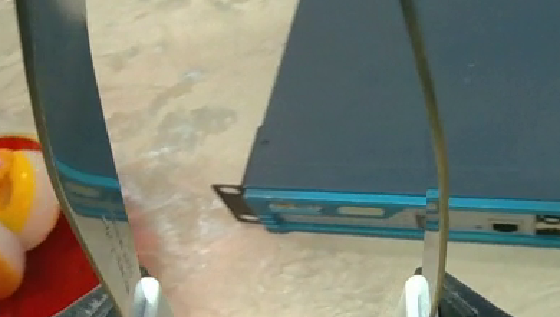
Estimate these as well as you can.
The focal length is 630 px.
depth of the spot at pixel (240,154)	16.1 in
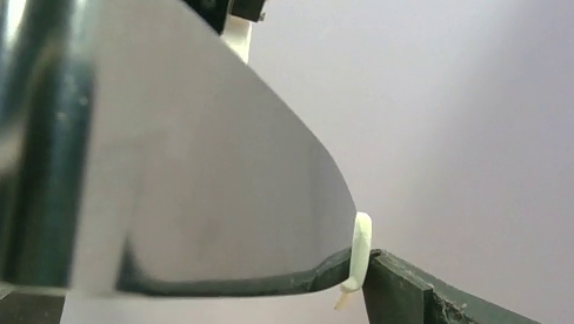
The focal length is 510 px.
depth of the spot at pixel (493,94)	28.5 in
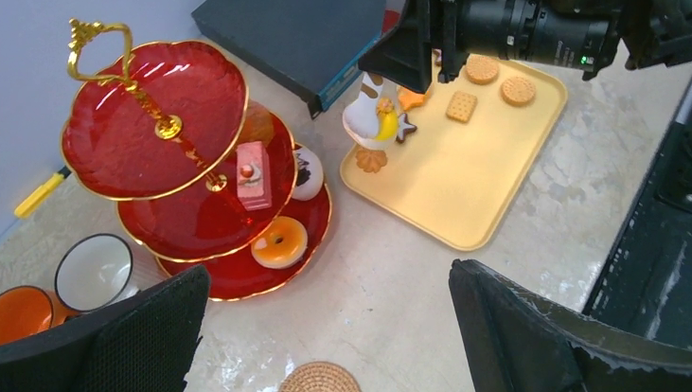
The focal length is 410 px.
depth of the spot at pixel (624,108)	22.4 in
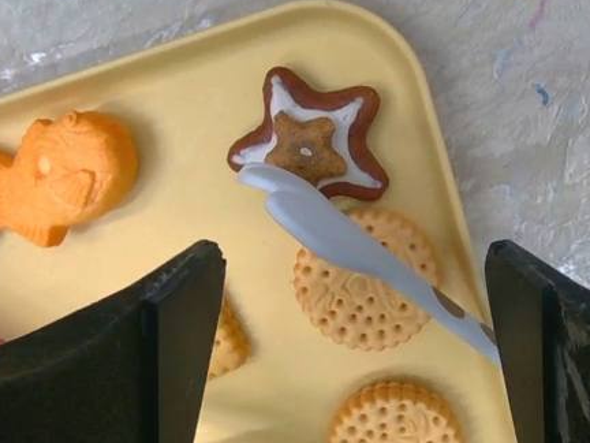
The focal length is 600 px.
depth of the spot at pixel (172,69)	7.7 in
